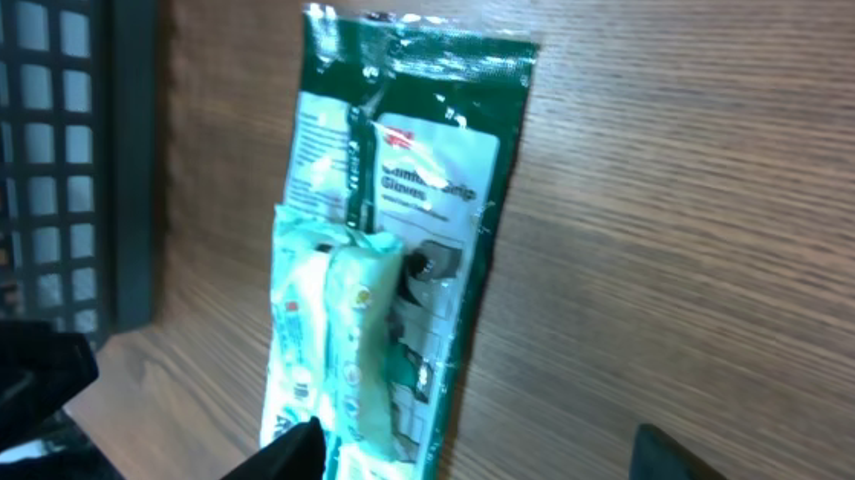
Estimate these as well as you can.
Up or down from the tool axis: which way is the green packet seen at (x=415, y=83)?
up
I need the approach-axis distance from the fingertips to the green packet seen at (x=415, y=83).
17.1 cm
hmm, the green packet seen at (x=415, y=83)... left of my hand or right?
left
